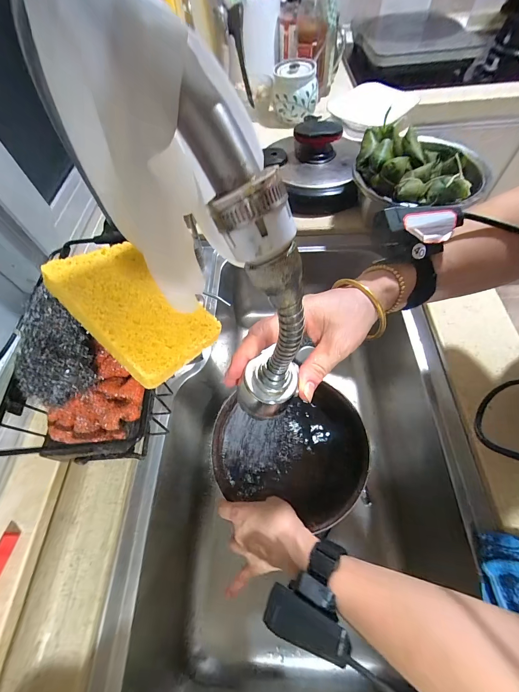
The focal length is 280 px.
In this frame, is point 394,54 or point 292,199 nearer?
point 292,199

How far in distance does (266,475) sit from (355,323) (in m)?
0.321

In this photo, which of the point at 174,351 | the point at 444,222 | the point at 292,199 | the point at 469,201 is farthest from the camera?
the point at 292,199

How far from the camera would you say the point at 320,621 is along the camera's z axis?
0.762ft

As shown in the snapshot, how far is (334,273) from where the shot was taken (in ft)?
2.021

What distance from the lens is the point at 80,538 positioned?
32.0 cm

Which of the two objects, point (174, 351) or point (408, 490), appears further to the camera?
point (408, 490)

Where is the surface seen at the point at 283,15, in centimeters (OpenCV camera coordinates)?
(7.0, -95.1, 81.9)

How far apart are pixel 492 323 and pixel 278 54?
113.9 cm

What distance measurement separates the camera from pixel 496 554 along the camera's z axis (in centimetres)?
29.8

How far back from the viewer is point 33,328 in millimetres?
186

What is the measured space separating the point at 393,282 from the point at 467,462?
27.9cm

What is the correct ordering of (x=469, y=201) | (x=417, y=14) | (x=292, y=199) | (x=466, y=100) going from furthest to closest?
(x=417, y=14) > (x=466, y=100) > (x=292, y=199) > (x=469, y=201)

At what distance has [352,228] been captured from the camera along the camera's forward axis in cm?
56.5

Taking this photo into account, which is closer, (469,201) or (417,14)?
(469,201)

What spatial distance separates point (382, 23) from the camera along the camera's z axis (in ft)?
3.282

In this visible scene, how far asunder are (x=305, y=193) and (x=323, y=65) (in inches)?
19.11

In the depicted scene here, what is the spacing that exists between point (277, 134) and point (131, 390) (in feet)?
2.979

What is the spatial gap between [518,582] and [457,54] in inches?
47.50

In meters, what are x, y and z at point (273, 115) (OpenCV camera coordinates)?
(0.038, -0.644, 0.794)

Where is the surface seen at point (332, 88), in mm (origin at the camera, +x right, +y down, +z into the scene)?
(225, -790, 871)

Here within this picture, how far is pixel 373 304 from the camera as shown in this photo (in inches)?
9.62

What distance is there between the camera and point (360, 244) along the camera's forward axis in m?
0.571
